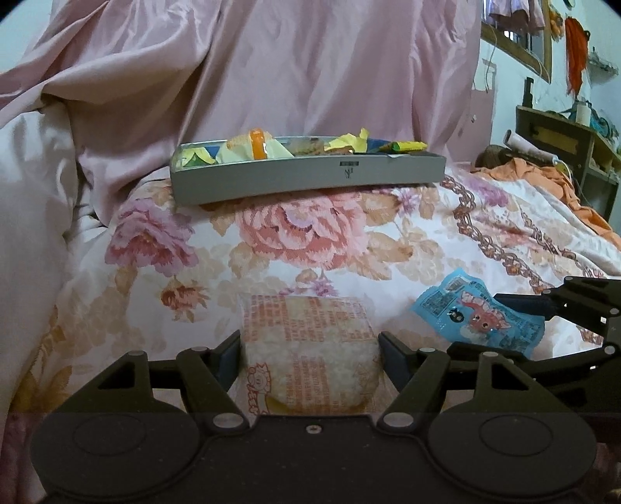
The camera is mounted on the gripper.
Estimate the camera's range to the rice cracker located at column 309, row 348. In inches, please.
about 4.8 inches
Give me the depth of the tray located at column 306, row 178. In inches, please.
about 11.1 inches
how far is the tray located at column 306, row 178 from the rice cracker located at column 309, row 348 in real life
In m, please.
about 0.203 metres
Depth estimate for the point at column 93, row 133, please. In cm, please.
about 26.5 centimetres
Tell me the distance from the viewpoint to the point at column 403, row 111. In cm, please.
about 66.4 centimetres
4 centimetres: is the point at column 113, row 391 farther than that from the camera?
yes
